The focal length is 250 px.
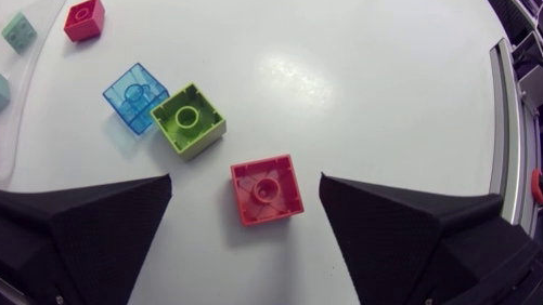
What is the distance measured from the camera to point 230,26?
0.173 m

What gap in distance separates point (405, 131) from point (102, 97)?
229 millimetres

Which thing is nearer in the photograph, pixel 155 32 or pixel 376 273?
pixel 376 273

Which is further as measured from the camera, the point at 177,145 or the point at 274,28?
the point at 274,28

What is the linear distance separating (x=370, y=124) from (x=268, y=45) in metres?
0.096

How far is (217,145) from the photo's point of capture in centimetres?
14.8

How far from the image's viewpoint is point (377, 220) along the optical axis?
0.074 meters

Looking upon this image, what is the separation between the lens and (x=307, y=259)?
13.8 cm

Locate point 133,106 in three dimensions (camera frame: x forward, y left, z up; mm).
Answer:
(126, 81, 25)

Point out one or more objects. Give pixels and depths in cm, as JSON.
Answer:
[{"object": "translucent blue brick", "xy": [136, 96], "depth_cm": 12.7}, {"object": "lime brick", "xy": [188, 119], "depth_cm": 13.5}, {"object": "red square brick", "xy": [267, 189], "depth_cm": 12.9}]

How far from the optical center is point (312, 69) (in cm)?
17.3

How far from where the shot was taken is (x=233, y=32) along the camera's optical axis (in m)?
0.172

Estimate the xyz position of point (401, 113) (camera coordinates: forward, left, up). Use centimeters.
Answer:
(17.5, -10.4, 2.8)

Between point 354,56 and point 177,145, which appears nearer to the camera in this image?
point 177,145

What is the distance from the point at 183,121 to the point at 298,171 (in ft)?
0.246

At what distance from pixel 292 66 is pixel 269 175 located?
0.282 feet

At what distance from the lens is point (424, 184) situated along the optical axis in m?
0.162

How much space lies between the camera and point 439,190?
16.2 centimetres
